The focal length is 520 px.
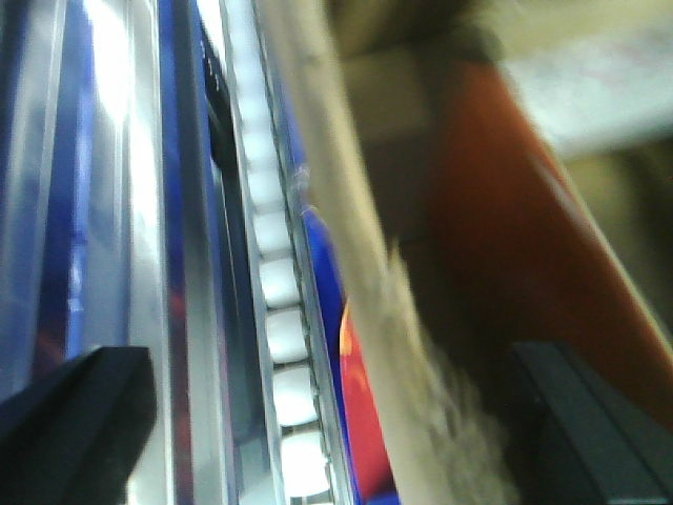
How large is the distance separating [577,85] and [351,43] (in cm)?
18.5

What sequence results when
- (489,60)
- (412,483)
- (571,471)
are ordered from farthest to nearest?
1. (489,60)
2. (412,483)
3. (571,471)

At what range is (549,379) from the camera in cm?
8.6

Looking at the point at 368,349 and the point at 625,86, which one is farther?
the point at 625,86

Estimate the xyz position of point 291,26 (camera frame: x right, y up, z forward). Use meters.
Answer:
(-0.008, 0.047, 0.122)

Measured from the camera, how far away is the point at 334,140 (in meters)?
0.114

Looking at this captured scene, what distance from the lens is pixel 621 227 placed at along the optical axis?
29.7cm

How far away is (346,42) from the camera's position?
34.5 centimetres

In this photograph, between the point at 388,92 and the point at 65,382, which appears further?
the point at 388,92

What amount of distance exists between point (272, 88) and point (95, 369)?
34.0cm

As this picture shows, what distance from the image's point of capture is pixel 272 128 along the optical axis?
38.8cm

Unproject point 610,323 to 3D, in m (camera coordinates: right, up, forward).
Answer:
(0.082, -0.028, 0.150)

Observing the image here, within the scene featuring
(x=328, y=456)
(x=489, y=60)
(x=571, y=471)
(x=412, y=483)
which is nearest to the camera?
(x=571, y=471)

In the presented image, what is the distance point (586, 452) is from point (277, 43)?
104mm

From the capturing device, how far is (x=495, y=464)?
0.087m

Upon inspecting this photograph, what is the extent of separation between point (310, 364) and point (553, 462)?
24.0 centimetres

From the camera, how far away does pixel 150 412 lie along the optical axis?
108mm

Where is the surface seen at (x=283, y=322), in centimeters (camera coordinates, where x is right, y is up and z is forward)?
(-2.6, -5.9, 32.2)

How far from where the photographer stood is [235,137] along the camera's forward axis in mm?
389

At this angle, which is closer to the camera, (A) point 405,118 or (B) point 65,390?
(B) point 65,390

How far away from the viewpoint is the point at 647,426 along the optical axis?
0.074 metres

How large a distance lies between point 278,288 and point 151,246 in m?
0.082

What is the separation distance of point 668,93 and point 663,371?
4.85 inches
